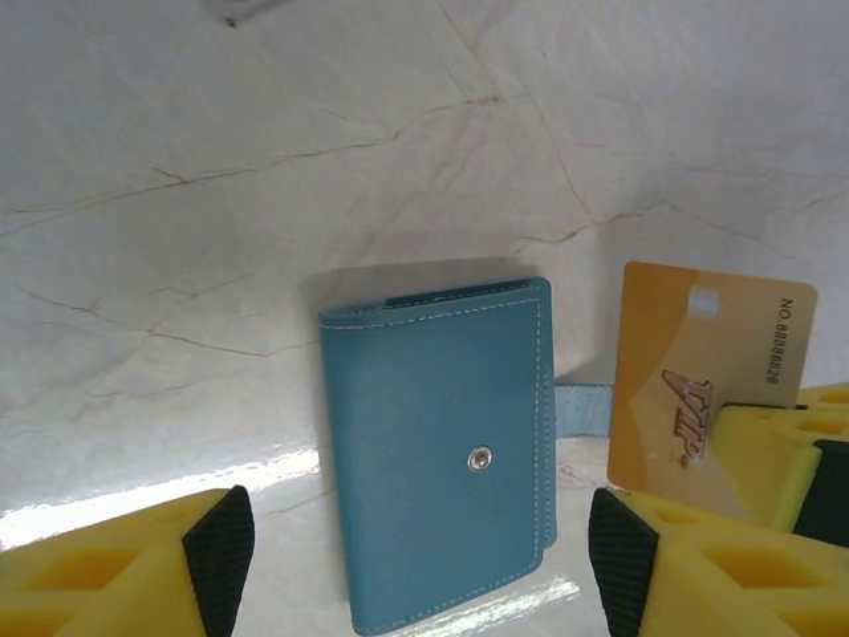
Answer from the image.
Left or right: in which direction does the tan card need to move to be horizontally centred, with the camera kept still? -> left
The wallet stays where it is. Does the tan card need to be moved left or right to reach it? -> left
